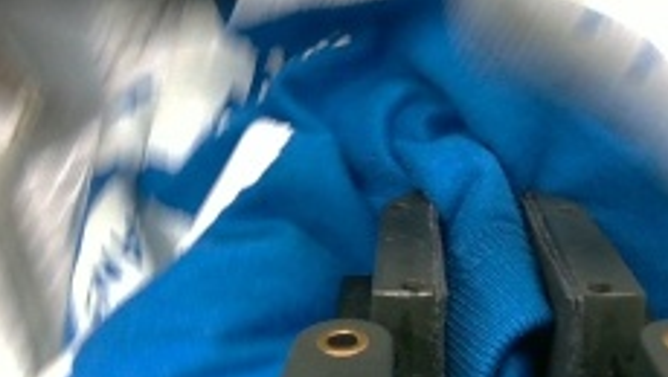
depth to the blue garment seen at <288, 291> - 9.4 cm
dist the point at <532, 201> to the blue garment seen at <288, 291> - 3.9 cm
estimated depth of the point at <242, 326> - 9.1 cm
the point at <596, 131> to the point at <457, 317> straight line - 3.9 cm
